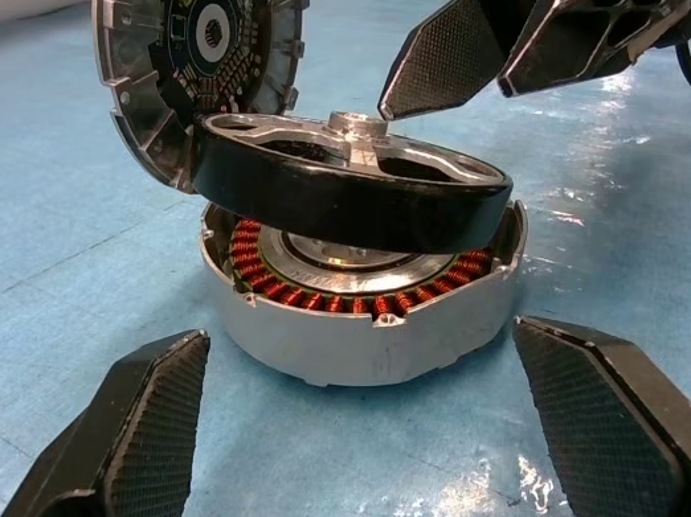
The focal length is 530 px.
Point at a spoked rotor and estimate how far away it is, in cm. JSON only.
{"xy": [351, 180], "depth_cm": 10.3}
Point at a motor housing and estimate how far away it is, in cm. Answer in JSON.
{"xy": [364, 325], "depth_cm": 11.5}
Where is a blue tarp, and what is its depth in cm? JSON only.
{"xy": [576, 201], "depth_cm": 20.9}
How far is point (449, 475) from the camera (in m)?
0.119
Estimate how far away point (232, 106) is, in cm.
16.2
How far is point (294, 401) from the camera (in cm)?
13.8
